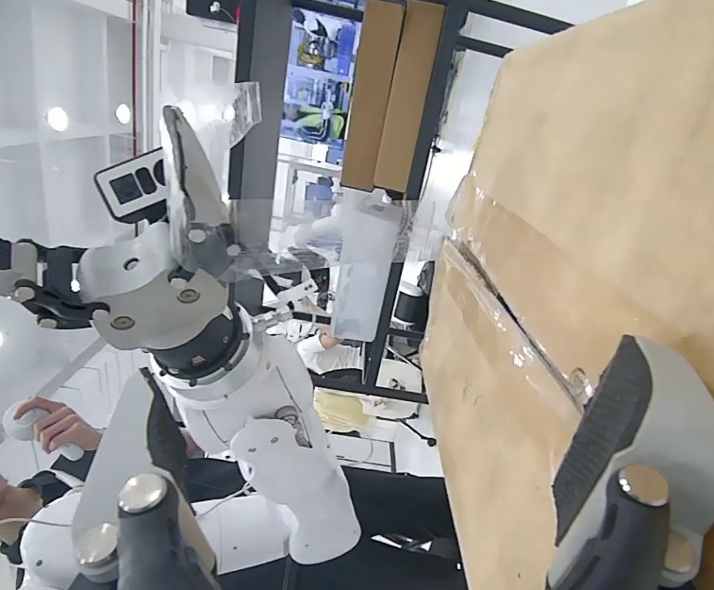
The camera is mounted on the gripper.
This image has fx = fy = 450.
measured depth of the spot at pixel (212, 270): 25.6 cm
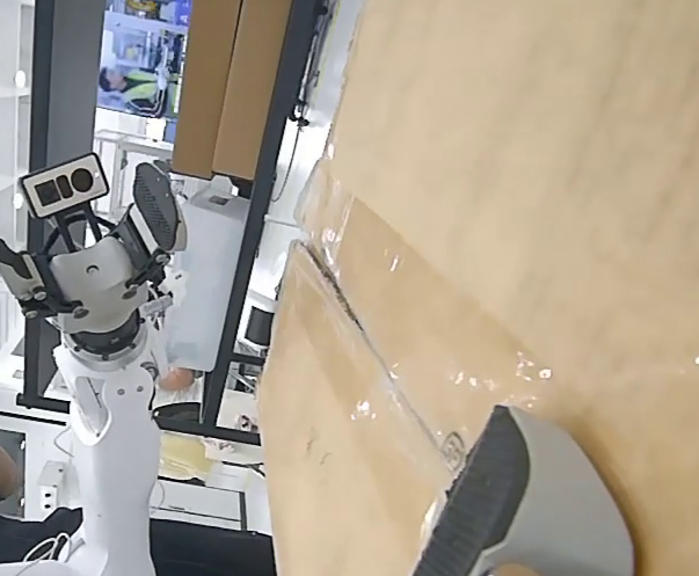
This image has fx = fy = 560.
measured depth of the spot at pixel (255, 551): 92.5 cm
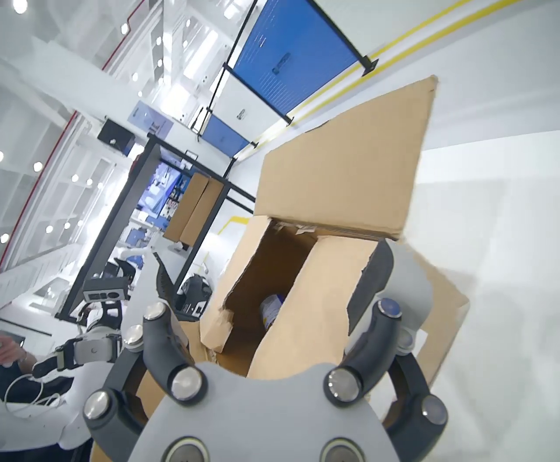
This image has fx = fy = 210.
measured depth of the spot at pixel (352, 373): 5.8 cm
